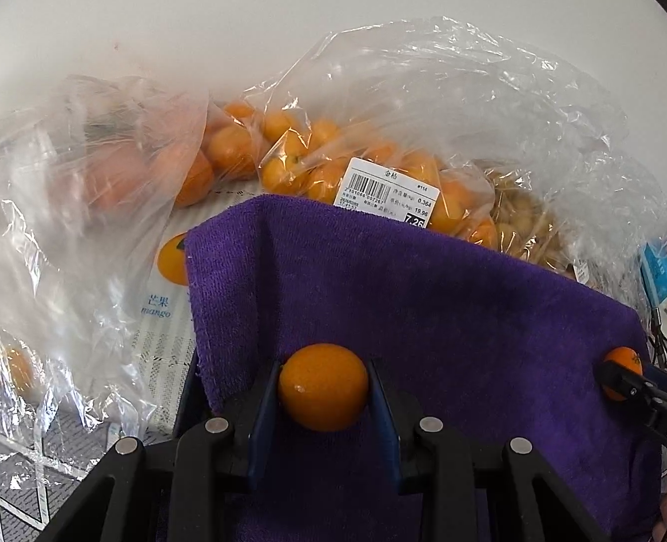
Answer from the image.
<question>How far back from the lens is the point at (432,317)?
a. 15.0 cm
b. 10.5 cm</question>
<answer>a</answer>
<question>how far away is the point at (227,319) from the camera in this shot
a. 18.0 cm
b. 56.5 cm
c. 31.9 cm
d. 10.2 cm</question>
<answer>d</answer>
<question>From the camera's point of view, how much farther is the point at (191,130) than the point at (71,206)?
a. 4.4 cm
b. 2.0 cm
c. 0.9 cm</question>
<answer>a</answer>
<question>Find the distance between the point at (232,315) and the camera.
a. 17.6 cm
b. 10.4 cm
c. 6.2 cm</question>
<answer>b</answer>
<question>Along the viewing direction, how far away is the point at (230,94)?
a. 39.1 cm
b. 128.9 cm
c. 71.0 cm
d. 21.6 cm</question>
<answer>d</answer>
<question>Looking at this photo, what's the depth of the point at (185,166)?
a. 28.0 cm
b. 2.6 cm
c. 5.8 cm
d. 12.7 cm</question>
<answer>d</answer>
